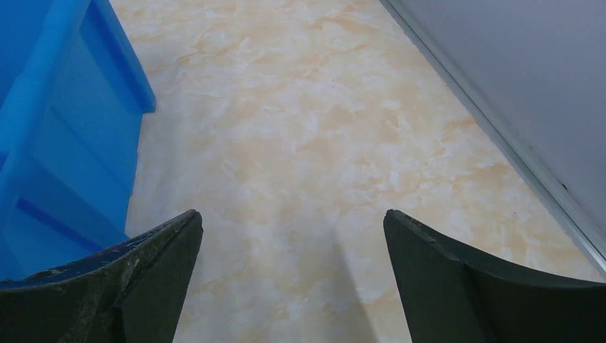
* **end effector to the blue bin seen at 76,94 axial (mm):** 59
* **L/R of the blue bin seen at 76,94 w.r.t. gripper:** left
